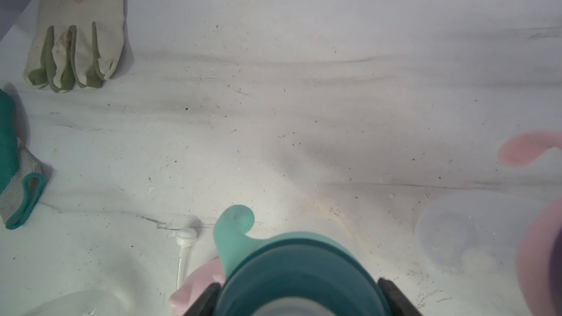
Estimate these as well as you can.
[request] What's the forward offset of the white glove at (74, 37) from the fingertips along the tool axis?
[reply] around 262 mm
